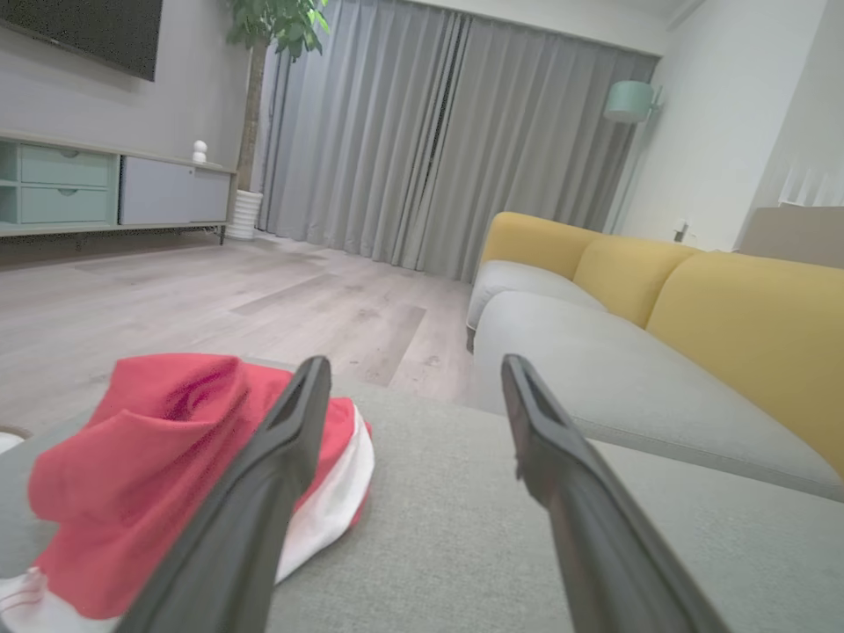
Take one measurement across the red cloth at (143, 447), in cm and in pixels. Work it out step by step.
Real size ≈ 12.5 cm
Endpoints: (48, 581), (210, 355)
Size in the image = √((210 - 48)² + (581 - 355)²) = 278 px
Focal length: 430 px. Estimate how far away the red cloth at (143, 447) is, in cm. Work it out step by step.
Depth = focal length · real size / size in the image = 430 · 12.5 / 278 = 19.3 cm
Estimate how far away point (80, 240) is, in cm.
201.1
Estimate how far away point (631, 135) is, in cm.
335.1
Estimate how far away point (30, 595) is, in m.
0.183
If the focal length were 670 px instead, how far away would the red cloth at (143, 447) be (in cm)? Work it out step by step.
Depth = focal length · real size / size in the image = 670 · 12.5 / 278 = 30.1 cm
